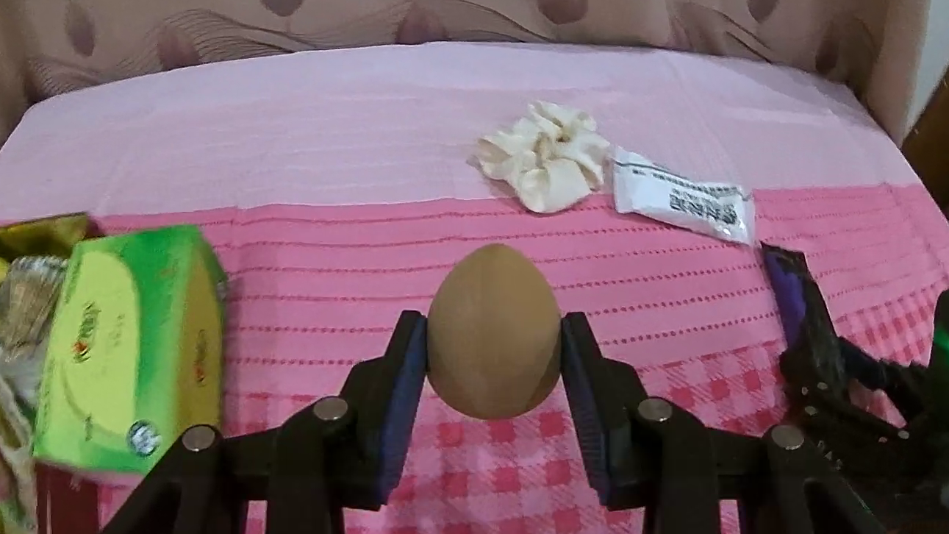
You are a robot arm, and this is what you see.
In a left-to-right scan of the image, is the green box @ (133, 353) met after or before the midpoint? Before.
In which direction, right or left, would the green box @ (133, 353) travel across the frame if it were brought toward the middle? Right.
